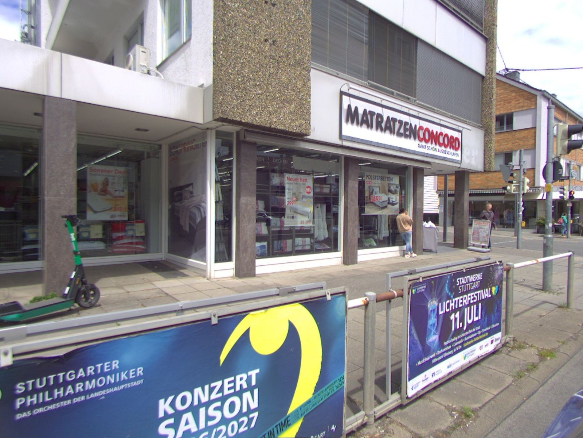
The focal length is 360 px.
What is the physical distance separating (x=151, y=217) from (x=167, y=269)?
172cm

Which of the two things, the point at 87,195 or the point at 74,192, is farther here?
the point at 87,195

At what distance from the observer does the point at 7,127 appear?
729 cm

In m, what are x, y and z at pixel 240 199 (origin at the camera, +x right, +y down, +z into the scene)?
(-1.03, -0.37, 7.29)

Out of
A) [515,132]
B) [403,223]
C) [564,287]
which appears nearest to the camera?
[564,287]

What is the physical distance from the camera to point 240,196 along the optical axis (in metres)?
7.26

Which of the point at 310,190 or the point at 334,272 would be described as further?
the point at 310,190

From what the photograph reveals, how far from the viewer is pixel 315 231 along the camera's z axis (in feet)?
32.6

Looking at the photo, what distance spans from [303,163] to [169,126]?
12.3 feet

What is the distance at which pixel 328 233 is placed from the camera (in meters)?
10.4

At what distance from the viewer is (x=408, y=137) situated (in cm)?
1032

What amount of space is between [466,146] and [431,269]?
600 centimetres

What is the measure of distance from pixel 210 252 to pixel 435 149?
7898 millimetres

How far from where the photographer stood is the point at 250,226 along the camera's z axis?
7.41 m

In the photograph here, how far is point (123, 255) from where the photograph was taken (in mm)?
8356

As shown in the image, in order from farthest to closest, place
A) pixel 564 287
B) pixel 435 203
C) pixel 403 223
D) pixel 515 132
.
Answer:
pixel 435 203, pixel 515 132, pixel 403 223, pixel 564 287

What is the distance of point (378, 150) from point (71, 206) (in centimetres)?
726

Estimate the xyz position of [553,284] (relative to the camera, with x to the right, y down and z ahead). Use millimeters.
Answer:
(5044, 1209, 6924)

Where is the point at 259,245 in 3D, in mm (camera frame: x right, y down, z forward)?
(-776, 621, 8716)

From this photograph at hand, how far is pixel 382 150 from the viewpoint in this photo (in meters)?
9.80

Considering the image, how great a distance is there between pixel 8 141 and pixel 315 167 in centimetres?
733

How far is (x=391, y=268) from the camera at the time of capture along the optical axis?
869cm

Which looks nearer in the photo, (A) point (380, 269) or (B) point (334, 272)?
(B) point (334, 272)
